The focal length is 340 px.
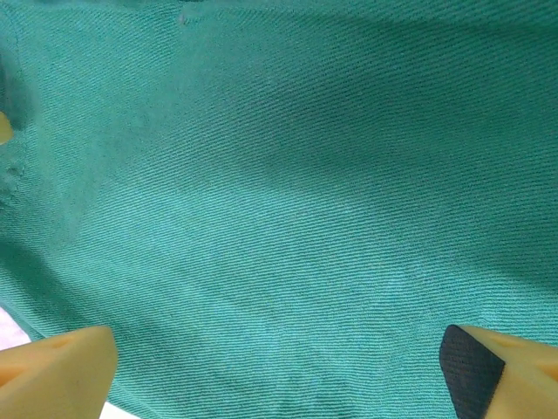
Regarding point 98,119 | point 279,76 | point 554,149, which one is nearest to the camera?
point 554,149

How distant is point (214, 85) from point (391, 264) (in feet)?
0.364

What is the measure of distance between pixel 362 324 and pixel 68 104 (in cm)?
20.1

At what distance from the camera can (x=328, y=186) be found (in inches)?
5.59

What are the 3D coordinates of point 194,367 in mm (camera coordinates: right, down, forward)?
(-43, 79, 176)

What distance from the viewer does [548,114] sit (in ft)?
0.371

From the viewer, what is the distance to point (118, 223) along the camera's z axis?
0.187 meters

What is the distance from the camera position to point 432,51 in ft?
0.404

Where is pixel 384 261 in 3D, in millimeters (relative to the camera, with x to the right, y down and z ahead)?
(43, 20, 141)

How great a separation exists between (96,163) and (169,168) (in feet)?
0.177

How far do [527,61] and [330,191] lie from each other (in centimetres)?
7.9

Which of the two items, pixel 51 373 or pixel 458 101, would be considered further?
pixel 458 101

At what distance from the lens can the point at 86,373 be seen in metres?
0.079

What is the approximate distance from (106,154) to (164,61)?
0.061m

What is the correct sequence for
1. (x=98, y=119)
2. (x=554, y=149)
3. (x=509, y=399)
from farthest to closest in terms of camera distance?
1. (x=98, y=119)
2. (x=554, y=149)
3. (x=509, y=399)

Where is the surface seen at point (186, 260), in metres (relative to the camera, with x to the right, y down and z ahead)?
(-0.047, 0.024, 0.174)

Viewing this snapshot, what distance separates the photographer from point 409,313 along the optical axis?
14.3cm

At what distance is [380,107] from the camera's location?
13.5 cm

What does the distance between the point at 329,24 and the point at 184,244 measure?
0.119m

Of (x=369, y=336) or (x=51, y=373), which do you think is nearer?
(x=51, y=373)

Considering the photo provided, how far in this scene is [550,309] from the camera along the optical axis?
122mm

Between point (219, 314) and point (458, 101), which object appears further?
point (219, 314)

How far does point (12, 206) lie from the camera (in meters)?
0.213
